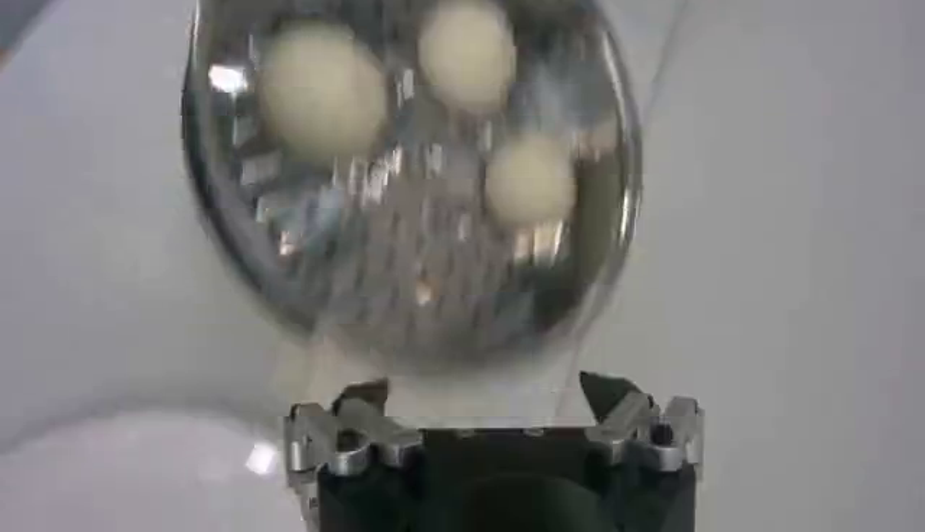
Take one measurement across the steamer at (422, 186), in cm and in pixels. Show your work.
True size ≈ 29.0 cm
Opposite edges: (194, 186), (640, 186)
Size in pixels = 640 - 194 = 446 px
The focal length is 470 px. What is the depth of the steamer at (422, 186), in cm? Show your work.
Depth = focal length × true size / size in pixels = 470 × 29.0 / 446 = 30.6 cm
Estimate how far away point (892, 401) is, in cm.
34.2
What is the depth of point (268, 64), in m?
0.26
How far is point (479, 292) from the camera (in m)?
0.35
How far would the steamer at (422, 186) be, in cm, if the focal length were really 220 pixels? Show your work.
Depth = focal length × true size / size in pixels = 220 × 29.0 / 446 = 14.3 cm
